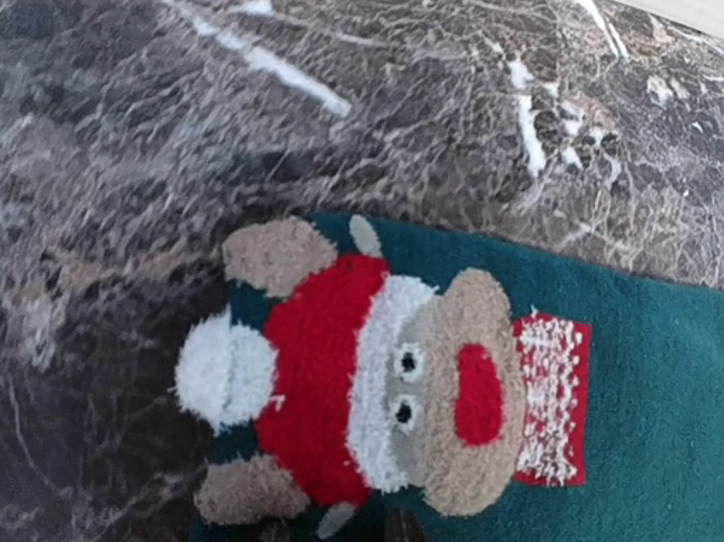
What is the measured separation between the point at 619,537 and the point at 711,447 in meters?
0.046

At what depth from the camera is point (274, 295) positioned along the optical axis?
0.329 feet

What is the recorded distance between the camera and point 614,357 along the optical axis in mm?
117

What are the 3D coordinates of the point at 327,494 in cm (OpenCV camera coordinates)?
(-0.7, 4.6, 9.4)

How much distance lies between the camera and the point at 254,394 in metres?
0.096

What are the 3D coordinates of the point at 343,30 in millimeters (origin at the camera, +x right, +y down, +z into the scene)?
(-4, -66, 123)

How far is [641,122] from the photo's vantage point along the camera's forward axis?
144 millimetres

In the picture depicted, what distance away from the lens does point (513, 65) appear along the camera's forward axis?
134mm

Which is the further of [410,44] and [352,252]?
[410,44]

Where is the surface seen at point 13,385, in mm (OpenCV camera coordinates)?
(-77, 26, 87)

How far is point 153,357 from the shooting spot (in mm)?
96

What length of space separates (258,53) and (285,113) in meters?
0.020

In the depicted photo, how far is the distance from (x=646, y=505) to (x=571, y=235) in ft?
0.268

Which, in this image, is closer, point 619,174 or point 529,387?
point 529,387

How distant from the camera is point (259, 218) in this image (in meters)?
0.107

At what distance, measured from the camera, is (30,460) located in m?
0.084

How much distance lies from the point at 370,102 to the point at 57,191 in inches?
3.17

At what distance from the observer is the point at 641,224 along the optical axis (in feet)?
0.441

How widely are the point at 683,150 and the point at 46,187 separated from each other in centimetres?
20.0

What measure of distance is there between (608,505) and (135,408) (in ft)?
0.397

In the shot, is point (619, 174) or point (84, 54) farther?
point (619, 174)
